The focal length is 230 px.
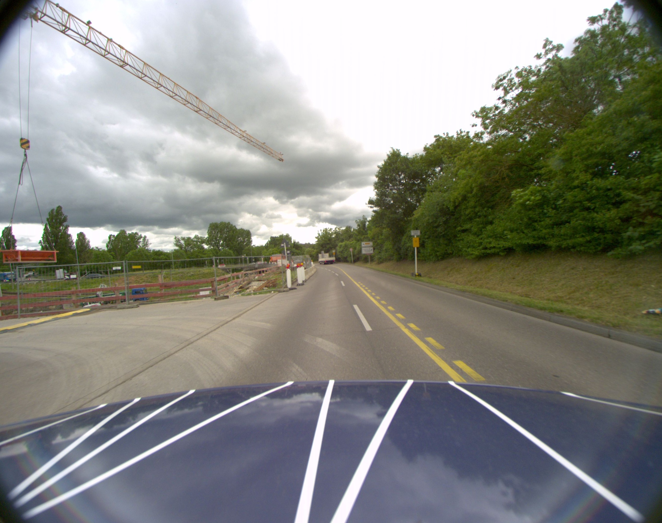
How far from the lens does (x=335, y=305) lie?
860 centimetres

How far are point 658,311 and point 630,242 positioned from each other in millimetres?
2014

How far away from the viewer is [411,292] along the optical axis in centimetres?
1041

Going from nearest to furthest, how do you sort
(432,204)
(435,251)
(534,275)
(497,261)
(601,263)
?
(601,263) < (534,275) < (497,261) < (432,204) < (435,251)

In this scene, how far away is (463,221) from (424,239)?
16.4 feet

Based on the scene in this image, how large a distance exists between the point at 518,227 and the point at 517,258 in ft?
4.65

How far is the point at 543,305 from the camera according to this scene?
249 inches

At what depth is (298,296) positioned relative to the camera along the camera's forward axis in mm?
11485

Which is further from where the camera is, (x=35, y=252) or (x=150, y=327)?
(x=35, y=252)

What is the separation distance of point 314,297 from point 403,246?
11822 millimetres

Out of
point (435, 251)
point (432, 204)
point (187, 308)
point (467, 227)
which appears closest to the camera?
point (187, 308)

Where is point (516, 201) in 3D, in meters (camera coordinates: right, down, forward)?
(7.91, -2.66, 9.97)

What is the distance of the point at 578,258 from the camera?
23.4 ft

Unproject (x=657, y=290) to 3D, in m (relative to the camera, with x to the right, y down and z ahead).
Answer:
(6.81, 0.56, 4.87)

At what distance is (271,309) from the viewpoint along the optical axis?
8684 mm

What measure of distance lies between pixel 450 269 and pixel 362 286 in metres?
5.24

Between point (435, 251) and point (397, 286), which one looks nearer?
point (397, 286)

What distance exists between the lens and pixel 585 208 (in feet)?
21.0

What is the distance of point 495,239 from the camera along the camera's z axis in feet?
34.0

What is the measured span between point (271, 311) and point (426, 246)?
11.4 meters

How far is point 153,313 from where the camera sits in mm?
9051

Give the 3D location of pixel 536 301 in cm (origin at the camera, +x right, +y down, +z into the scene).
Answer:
(600, 110, 682)

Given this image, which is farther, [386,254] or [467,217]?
[386,254]
